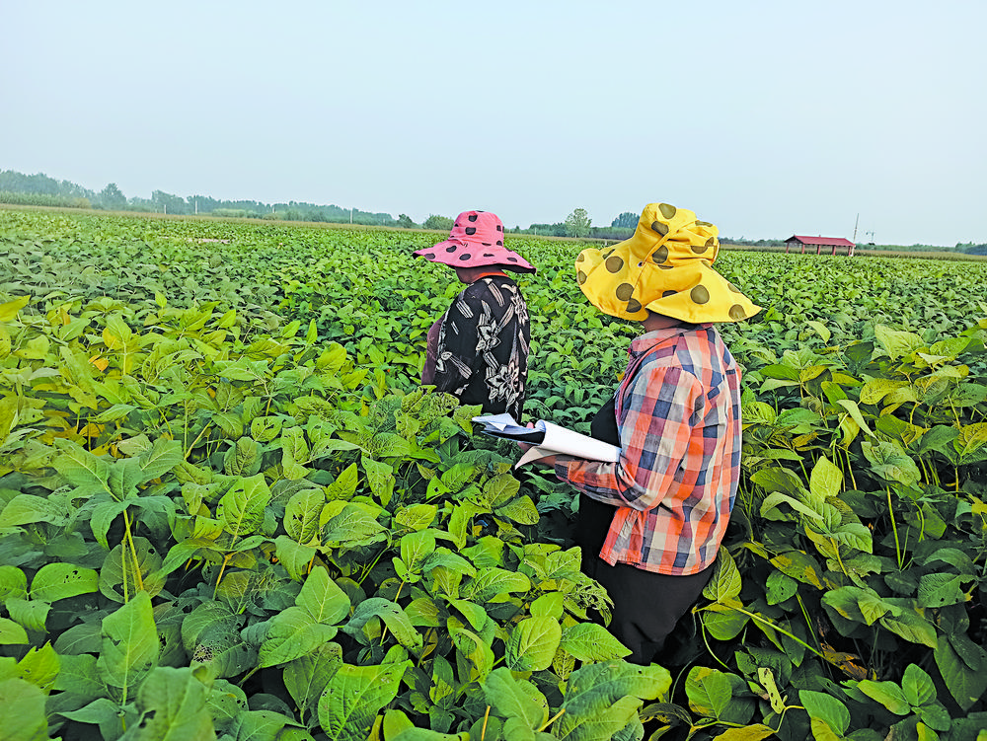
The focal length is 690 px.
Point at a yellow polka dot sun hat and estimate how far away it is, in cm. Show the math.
Pixel: (662, 272)
Edges: (575, 260), (759, 308)
Apparent span = √((759 - 575)² + (308 - 260)²) = 190 px
True span ≈ 41.8 cm
Distance from the camera = focal length · true span / apparent span = 690 · 41.8 / 190 = 151.8 cm
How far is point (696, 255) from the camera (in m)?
1.512
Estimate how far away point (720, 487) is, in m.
1.550
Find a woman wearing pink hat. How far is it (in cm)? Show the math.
Pixel: (480, 320)
Edges: (476, 211), (486, 412)
Apparent span = √((486 - 476)² + (412 - 211)²) = 201 px
True span ≈ 74.6 cm
Distance from the camera = focal length · true span / apparent span = 690 · 74.6 / 201 = 256.1 cm
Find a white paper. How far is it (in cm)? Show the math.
Pixel: (551, 440)
Edges: (473, 420), (619, 456)
Apparent span = √((619 - 473)² + (456 - 420)²) = 150 px
True span ≈ 31.2 cm
Distance from the camera = focal length · true span / apparent span = 690 · 31.2 / 150 = 143.5 cm
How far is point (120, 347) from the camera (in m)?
1.670
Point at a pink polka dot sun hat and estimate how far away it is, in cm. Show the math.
Pixel: (476, 245)
Edges: (416, 250), (533, 265)
Apparent span = √((533 - 416)² + (265 - 250)²) = 118 px
True span ≈ 45.9 cm
Distance from the camera = focal length · true span / apparent span = 690 · 45.9 / 118 = 268.4 cm
